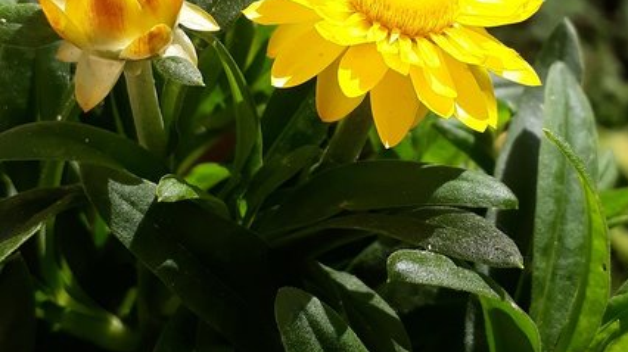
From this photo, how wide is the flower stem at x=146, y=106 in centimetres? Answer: Probably around 0.5 cm.
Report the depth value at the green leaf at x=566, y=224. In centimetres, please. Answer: It's 30.5 cm away.
